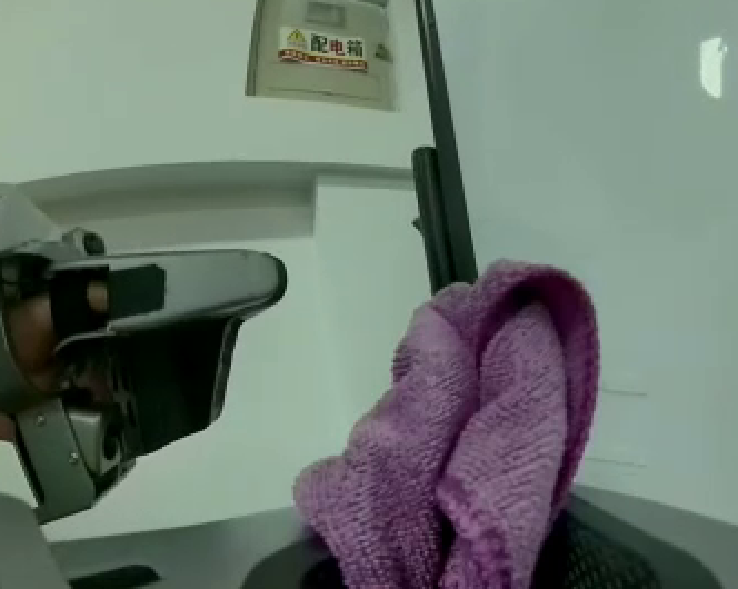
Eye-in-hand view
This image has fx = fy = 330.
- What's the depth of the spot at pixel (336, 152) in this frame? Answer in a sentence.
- The picture puts the spot at pixel (336, 152) at a depth of 948 mm.
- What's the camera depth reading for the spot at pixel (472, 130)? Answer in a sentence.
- From where the picture was taken, the spot at pixel (472, 130) is about 214 mm away.
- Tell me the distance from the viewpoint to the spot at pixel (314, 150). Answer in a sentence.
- Judging by eye, the spot at pixel (314, 150) is 929 mm from the camera.
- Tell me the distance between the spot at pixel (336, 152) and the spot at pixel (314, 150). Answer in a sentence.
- The estimated distance from the spot at pixel (314, 150) to the spot at pixel (336, 152) is 62 mm.
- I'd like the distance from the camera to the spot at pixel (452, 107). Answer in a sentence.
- The spot at pixel (452, 107) is at a depth of 227 mm.
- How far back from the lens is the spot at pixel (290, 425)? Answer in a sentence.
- From the lens, the spot at pixel (290, 425) is about 966 mm away.
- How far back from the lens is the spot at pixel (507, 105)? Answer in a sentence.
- The depth of the spot at pixel (507, 105) is 187 mm.
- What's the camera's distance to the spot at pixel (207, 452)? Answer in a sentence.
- The distance between the lens and the spot at pixel (207, 452) is 887 mm.
